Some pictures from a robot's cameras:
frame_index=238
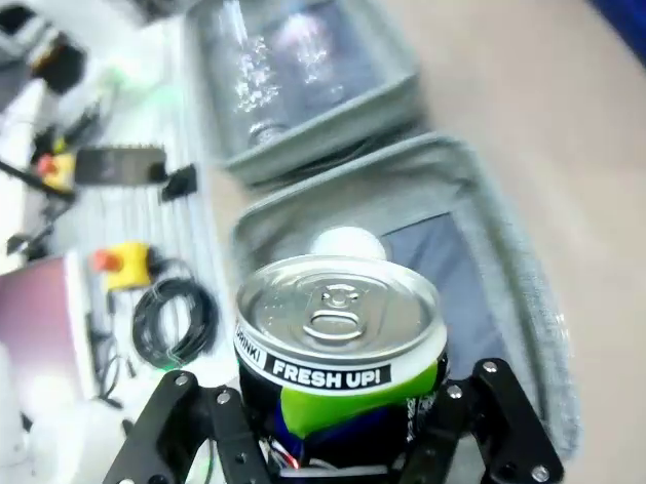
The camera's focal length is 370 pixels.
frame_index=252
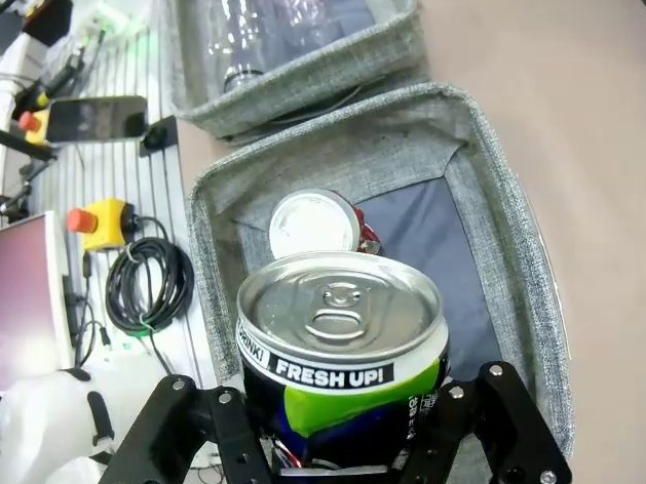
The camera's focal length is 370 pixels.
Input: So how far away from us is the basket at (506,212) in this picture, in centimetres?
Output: I'd estimate 21.7 cm.
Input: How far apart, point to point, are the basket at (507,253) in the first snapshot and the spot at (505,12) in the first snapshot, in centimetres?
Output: 34.2 cm
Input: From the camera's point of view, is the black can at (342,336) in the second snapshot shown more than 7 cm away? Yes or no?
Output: Yes.
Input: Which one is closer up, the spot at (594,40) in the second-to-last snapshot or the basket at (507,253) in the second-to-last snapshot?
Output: The nearer one is the basket at (507,253) in the second-to-last snapshot.
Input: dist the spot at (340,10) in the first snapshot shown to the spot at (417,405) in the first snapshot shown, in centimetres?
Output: That's roughly 49.6 cm.
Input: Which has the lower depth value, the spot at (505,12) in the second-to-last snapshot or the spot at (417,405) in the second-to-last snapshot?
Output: It's the spot at (417,405) in the second-to-last snapshot.
